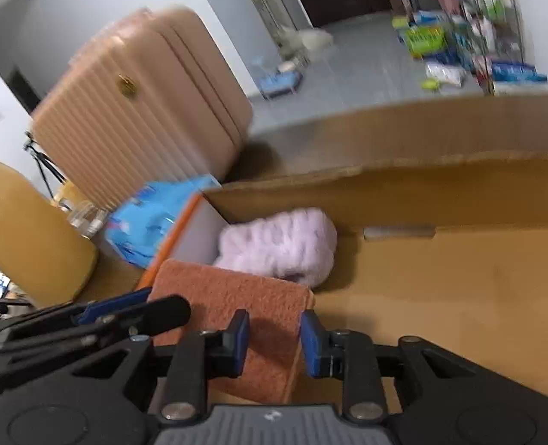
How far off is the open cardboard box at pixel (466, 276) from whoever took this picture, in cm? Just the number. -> 18.8
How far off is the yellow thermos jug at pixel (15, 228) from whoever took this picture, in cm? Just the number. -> 32.4
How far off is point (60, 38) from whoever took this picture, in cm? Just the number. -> 235.6
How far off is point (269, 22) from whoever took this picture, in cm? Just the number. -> 286.9
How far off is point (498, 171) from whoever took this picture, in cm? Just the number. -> 16.4
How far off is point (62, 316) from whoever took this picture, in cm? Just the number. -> 17.4
